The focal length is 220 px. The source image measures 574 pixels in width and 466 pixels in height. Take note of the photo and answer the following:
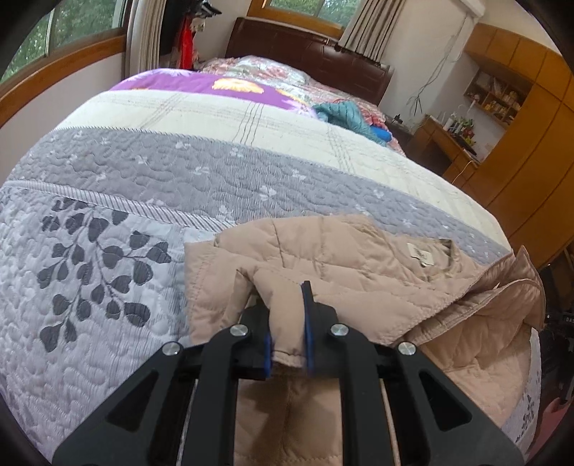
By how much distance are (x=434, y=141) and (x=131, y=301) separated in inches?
118.75

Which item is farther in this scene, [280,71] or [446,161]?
[446,161]

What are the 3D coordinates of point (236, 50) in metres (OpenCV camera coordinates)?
(-0.548, -1.925, 1.628)

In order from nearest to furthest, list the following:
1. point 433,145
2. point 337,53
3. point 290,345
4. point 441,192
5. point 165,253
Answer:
point 290,345, point 165,253, point 441,192, point 337,53, point 433,145

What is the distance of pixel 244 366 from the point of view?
0.208 ft

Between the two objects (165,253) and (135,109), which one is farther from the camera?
(135,109)

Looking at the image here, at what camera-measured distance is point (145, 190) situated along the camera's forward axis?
0.667 feet

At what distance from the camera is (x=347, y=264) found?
0.669ft

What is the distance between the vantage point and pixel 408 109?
2.24 metres

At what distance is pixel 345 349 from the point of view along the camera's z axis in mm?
67

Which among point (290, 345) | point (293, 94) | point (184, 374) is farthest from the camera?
point (293, 94)

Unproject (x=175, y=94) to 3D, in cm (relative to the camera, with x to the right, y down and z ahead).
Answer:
(-25.3, -31.2, 36.6)

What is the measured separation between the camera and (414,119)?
2334mm

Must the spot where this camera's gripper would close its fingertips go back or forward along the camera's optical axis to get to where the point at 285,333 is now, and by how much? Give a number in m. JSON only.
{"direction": "back", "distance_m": 0.043}

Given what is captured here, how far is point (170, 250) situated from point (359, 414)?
188 mm

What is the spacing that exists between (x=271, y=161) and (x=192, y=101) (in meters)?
0.25

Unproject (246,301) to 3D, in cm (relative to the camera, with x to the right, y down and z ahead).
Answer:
(-2.3, 3.6, 11.3)

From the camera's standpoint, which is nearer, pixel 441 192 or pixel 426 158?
pixel 441 192

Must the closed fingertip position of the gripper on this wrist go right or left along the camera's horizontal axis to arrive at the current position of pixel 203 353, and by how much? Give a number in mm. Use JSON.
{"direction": "left", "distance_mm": 29}

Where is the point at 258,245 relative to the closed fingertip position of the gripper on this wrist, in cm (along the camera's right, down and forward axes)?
(-2.5, -2.6, 5.0)

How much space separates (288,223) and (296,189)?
0.282 ft

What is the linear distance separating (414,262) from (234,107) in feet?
1.36

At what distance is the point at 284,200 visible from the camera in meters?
0.26

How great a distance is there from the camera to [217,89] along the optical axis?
577 millimetres

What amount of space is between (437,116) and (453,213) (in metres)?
2.95

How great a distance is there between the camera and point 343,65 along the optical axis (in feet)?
5.89

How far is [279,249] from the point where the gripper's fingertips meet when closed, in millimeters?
61
